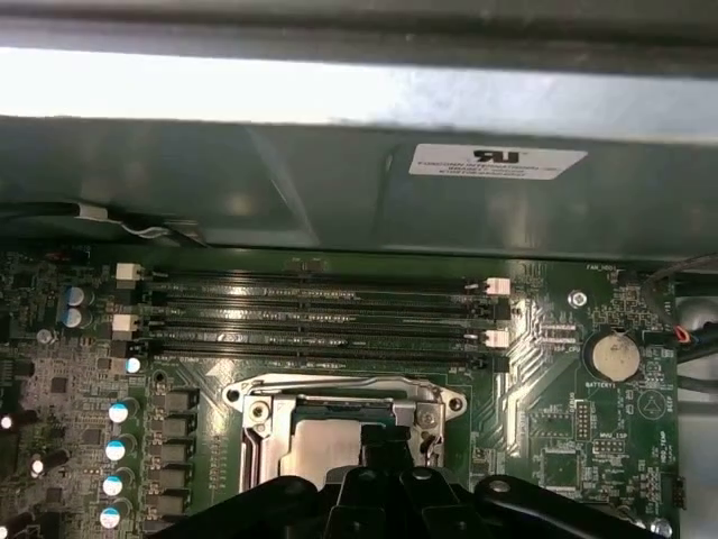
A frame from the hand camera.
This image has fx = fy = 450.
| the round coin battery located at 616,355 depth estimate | 184 mm |
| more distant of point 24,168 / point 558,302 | point 558,302 |
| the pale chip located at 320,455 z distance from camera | 179 mm |
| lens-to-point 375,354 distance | 188 mm |
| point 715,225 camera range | 127 mm |
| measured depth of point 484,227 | 142 mm |
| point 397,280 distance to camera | 191 mm |
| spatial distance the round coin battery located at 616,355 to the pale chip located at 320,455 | 129 mm |
